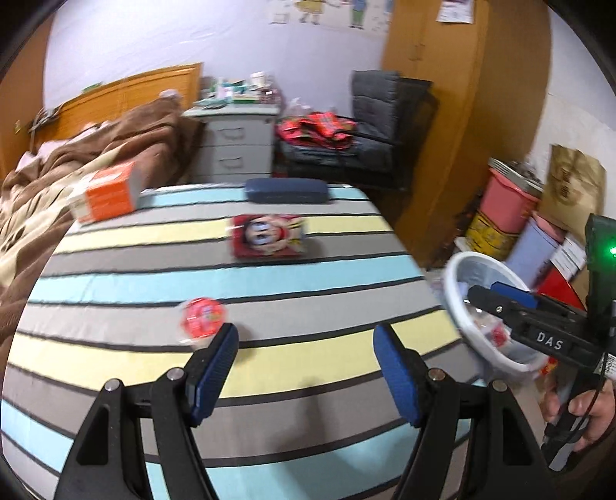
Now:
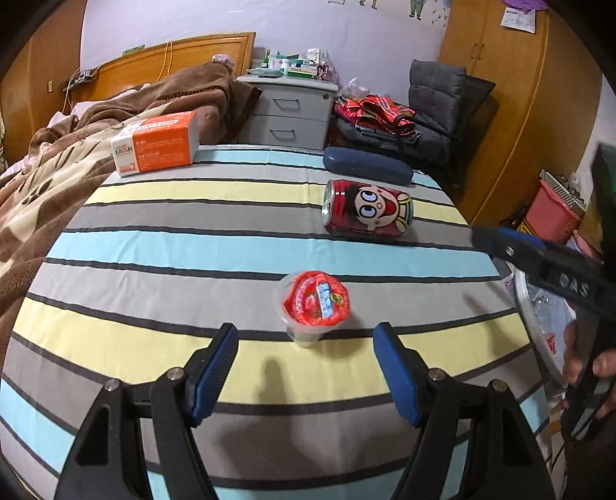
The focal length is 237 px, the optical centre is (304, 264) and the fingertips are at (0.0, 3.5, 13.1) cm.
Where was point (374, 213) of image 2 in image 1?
[269, 240]
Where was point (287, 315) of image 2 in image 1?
[184, 333]
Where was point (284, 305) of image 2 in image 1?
[181, 326]
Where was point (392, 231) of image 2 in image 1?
[289, 253]
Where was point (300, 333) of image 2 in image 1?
[200, 346]
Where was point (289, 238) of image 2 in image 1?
[204, 270]
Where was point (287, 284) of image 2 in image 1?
[181, 309]
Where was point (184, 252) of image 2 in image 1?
[127, 289]
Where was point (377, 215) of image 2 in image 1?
[272, 241]
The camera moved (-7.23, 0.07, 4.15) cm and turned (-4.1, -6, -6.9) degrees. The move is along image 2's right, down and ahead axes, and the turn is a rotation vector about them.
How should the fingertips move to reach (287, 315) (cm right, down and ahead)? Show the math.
Same point in image 1: (184, 333)
Lens distortion: too large to triangulate
Estimated depth ≈ 13.0 cm
Right of the camera = (x - centre x) × depth / focal length = (287 - 304) × 13.0 / 237 = -0.9 cm
Down from the camera = (y - centre y) × depth / focal length = (315 - 264) × 13.0 / 237 = 2.8 cm
Offset = (right, down, depth) - fingertips = (-0.9, 2.8, 13.0) - (0.0, 3.5, 13.1) = (-0.9, -0.7, -0.1) cm
Is that point where the fingertips would close? yes
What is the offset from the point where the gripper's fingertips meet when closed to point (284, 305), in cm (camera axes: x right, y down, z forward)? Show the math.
Same point in image 1: (181, 326)
Lens distortion: too large to triangulate
Estimated depth ≈ 13.3 cm
Right of the camera = (x - centre x) × depth / focal length = (284 - 304) × 13.3 / 237 = -1.1 cm
Down from the camera = (y - centre y) × depth / focal length = (305 - 264) × 13.3 / 237 = 2.3 cm
Offset = (right, down, depth) - fingertips = (-1.1, 2.3, 13.3) - (0.0, 3.5, 13.1) = (-1.1, -1.2, 0.2) cm
Is that point where the fingertips would close? maybe
